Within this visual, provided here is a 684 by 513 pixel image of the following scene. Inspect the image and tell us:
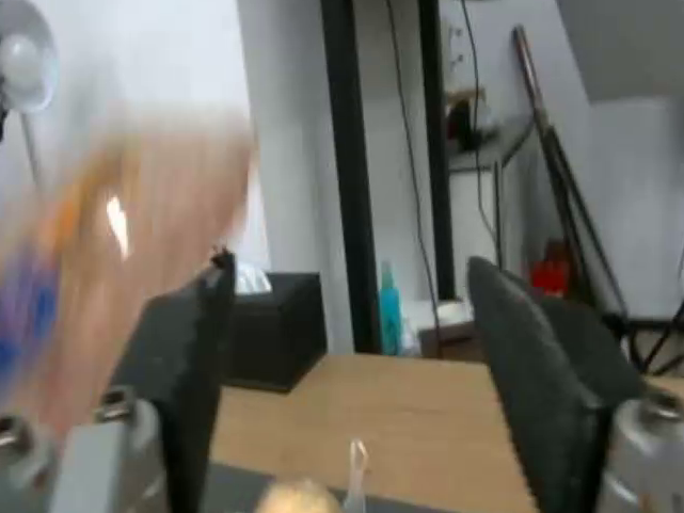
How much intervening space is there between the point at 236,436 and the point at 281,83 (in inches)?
17.07

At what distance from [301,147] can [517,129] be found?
1596mm

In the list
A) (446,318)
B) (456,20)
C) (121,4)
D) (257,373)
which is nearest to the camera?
(257,373)

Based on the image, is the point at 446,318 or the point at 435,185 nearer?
the point at 446,318

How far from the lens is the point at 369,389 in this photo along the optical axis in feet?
2.21

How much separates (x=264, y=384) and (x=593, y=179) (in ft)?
7.67

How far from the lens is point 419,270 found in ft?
4.62

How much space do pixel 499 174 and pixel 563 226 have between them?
0.96 m

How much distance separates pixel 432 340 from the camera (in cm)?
106.9

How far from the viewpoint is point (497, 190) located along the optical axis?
1.74 m

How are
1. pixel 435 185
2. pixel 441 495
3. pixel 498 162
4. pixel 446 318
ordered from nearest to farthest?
1. pixel 441 495
2. pixel 446 318
3. pixel 435 185
4. pixel 498 162

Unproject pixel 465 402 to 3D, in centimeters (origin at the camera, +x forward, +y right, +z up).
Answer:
(61.1, 14.4, -12.9)

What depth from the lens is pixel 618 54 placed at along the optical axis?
5.144ft

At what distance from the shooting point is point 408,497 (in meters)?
0.48

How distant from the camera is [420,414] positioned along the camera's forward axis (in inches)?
23.84

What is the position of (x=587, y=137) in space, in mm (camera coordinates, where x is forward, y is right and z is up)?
(2566, 1166, 425)

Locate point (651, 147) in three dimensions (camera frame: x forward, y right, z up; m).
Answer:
(2.462, 1.407, 0.369)

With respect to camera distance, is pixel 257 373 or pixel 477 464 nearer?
pixel 477 464

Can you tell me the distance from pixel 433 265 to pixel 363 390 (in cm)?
84.1

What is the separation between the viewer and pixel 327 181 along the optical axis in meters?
0.96

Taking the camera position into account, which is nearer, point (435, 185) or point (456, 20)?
point (435, 185)

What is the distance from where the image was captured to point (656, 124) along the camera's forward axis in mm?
2432

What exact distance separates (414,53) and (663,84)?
69.5cm
